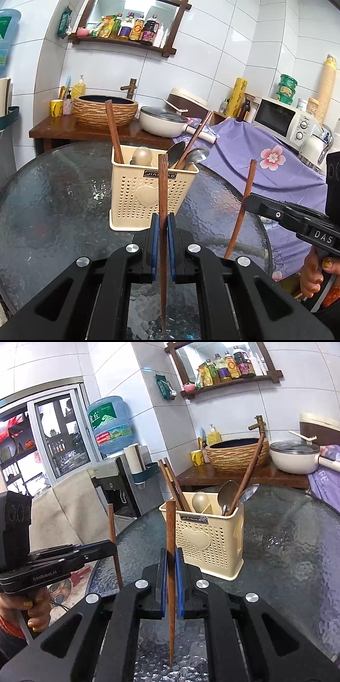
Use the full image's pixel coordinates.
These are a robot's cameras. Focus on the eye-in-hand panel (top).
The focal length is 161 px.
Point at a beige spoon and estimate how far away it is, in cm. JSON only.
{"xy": [142, 155], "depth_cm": 28.8}
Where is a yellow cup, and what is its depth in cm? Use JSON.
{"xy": [56, 107], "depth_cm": 78.9}
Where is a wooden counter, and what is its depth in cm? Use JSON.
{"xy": [59, 129], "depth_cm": 66.5}
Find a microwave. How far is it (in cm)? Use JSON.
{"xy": [284, 120], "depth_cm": 76.2}
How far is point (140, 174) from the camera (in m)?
0.242
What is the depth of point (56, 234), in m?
0.246
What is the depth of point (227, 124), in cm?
110.2
